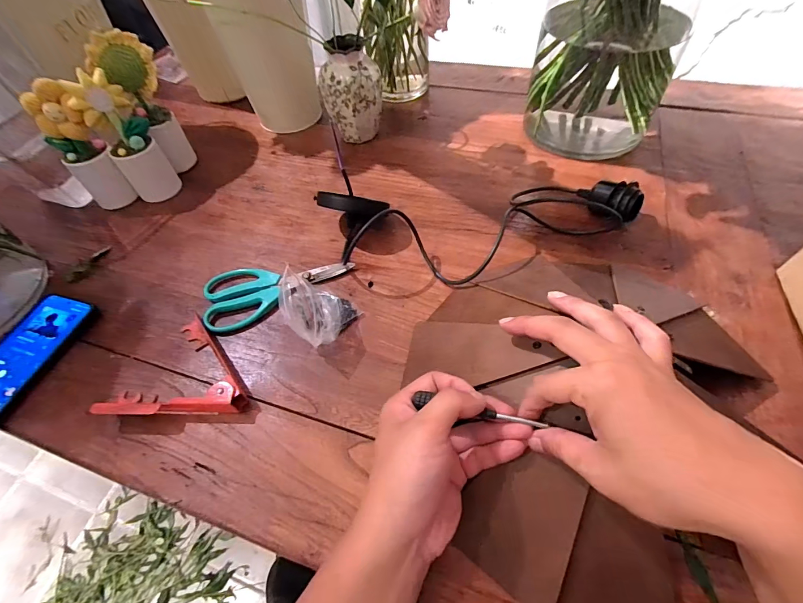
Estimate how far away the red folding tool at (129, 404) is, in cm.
39.1
